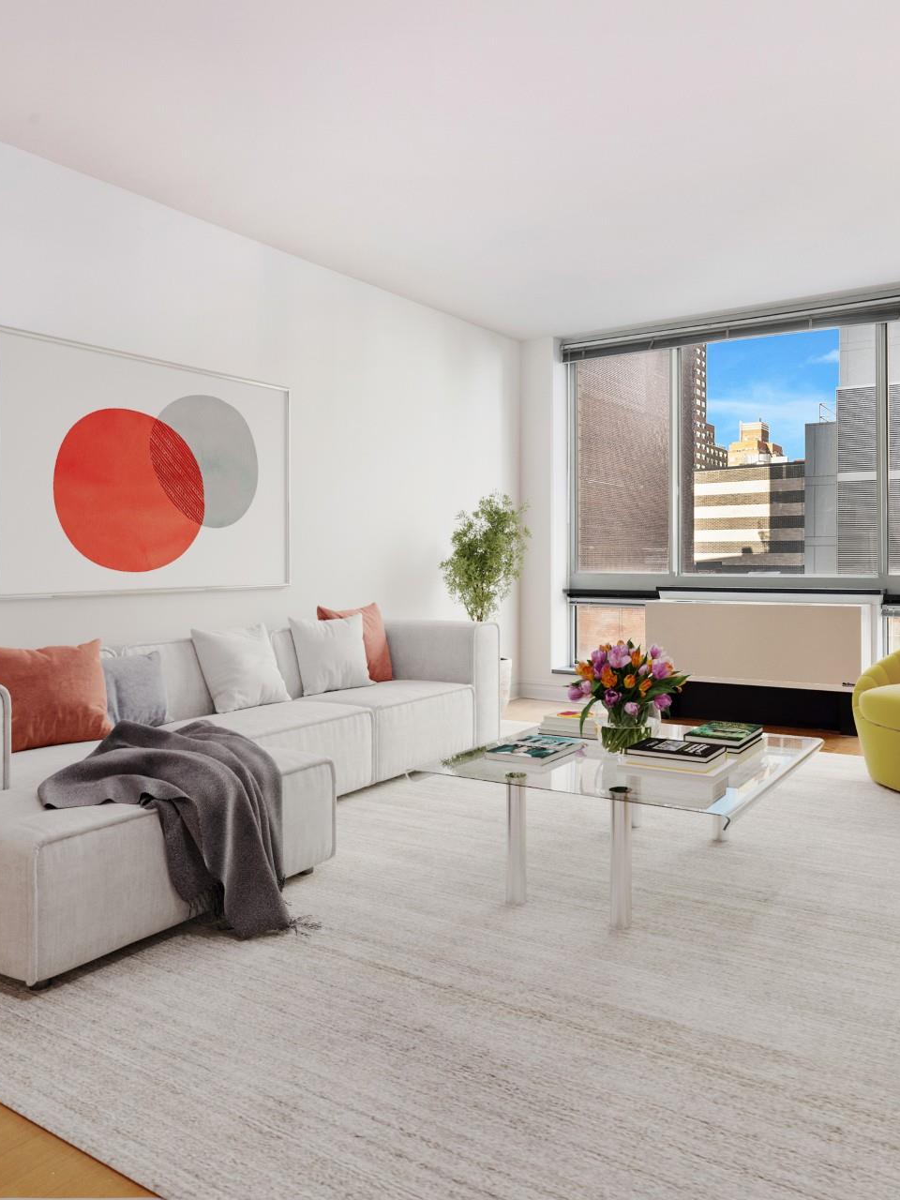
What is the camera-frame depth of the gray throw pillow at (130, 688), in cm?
382.4
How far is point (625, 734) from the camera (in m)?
3.232
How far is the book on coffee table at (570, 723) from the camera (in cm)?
368.0
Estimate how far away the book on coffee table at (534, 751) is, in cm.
332.2
